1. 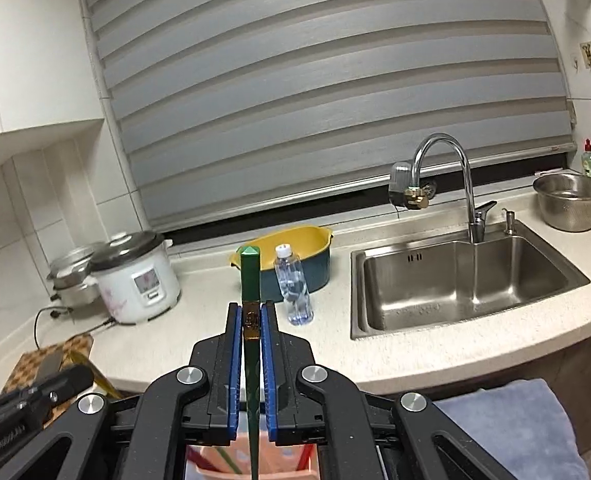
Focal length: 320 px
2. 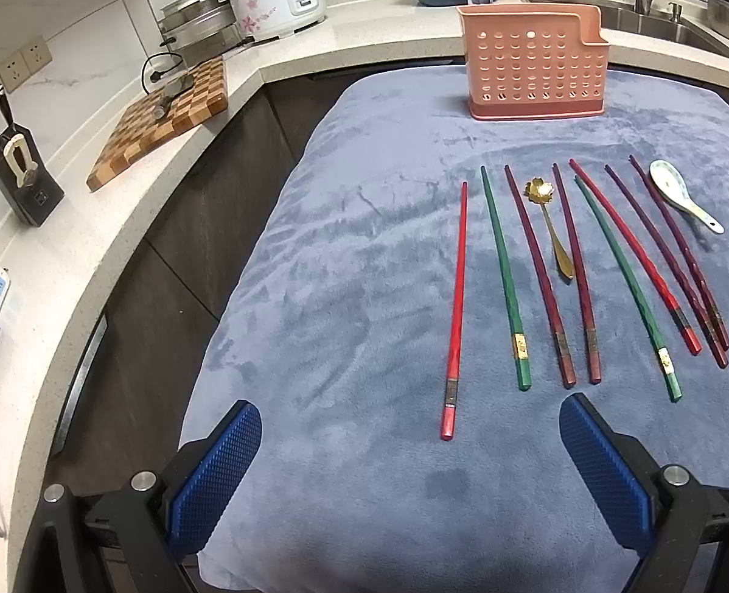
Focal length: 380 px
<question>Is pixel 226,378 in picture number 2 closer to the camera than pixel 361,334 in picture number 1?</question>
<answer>Yes.</answer>
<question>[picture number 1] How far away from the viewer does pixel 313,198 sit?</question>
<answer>103.8cm.</answer>
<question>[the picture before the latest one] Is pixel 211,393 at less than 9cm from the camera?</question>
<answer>Yes.</answer>
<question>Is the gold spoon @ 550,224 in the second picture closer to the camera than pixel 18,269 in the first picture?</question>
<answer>Yes.</answer>
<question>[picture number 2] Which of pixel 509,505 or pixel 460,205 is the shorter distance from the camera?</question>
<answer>Pixel 509,505.</answer>
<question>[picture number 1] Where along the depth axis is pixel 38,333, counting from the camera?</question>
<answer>86.3cm.</answer>
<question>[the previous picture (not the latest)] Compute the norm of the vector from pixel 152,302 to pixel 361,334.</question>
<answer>57.9cm.</answer>
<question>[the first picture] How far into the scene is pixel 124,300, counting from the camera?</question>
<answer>78.8cm.</answer>
